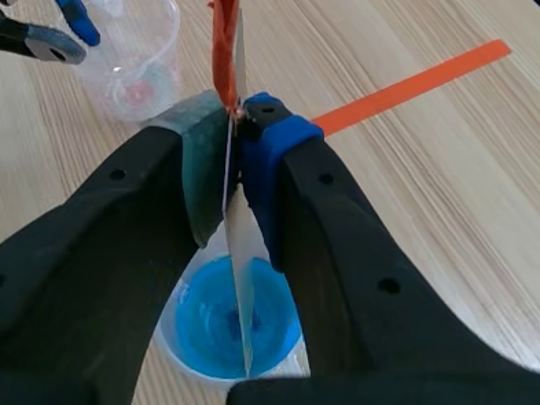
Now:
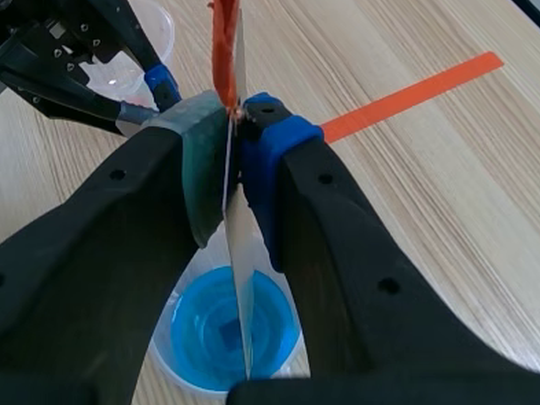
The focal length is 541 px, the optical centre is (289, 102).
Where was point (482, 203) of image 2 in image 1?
[491, 192]
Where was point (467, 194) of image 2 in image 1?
[475, 183]
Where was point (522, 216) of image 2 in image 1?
[531, 205]
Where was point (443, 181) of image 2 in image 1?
[450, 170]
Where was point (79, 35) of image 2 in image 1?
moved
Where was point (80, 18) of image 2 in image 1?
moved
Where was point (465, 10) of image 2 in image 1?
out of view
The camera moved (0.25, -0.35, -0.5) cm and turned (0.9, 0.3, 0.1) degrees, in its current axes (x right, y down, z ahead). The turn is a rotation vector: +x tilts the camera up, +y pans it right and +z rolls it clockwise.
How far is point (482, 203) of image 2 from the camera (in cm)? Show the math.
Same point in image 1: (491, 192)
Lens distortion: small
Corrected for the turn = (491, 192) rotated by (-0.9, -0.3, -0.1) degrees = (488, 200)
Shift in x = 488 − 482 = 6 px, too small to triangulate
Depth ≈ 43.2 cm
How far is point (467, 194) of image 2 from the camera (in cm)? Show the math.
Same point in image 1: (475, 183)
Lens distortion: small
Corrected for the turn = (475, 183) rotated by (-0.9, -0.3, -0.1) degrees = (472, 191)
Shift in x = 472 − 467 = 5 px, too small to triangulate
Depth ≈ 43.6 cm
